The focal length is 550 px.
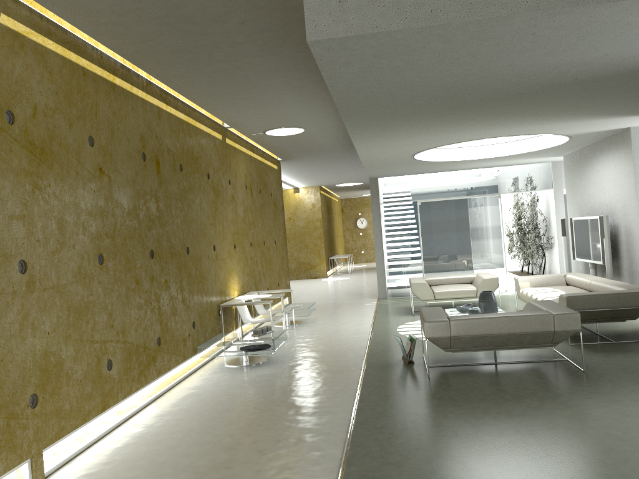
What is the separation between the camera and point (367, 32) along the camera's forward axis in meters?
3.36

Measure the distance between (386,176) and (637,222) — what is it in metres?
5.37

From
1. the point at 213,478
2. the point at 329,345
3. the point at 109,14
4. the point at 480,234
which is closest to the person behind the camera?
the point at 213,478

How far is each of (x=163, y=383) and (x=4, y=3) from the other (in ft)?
12.3

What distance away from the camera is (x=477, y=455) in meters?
3.58

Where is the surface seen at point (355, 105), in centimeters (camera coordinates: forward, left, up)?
(523, -34, 126)

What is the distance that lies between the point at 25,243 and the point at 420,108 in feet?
12.4

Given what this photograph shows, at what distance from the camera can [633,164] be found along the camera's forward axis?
26.0 ft

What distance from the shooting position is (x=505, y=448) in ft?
12.0

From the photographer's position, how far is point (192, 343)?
6579 millimetres

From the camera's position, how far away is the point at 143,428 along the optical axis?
4.65 metres

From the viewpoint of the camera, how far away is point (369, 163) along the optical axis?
9.63m

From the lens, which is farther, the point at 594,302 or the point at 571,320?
the point at 594,302

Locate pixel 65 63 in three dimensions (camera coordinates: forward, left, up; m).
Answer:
(4.39, 2.01, 1.40)

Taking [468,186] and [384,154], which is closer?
[384,154]

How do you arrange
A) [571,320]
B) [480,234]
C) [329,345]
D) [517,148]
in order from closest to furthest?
[571,320] → [329,345] → [517,148] → [480,234]

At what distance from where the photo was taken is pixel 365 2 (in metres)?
3.36

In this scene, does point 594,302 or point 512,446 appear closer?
point 512,446

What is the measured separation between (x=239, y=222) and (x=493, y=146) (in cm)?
484

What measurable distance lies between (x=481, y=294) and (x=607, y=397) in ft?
11.4

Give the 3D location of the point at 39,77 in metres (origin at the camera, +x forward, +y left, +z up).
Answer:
(4.03, 2.04, 1.18)

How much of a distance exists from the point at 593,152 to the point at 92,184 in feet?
26.7

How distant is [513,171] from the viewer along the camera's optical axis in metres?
12.0
